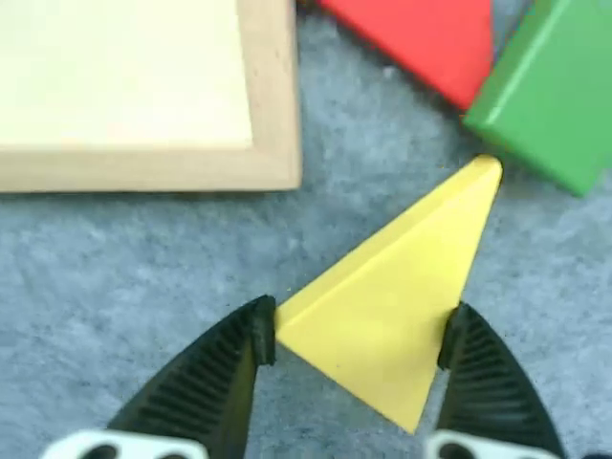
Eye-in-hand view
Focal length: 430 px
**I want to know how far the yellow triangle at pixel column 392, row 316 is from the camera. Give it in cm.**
10.9 cm or so.

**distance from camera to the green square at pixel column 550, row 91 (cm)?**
Maybe 8.3 cm.

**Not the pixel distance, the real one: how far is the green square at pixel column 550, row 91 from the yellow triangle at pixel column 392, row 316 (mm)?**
Roughly 61 mm in a straight line.

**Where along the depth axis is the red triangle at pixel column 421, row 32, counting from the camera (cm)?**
Roughly 8.7 cm from the viewpoint.

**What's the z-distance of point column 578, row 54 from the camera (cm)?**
Roughly 8.2 cm.

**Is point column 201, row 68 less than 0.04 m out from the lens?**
Nope

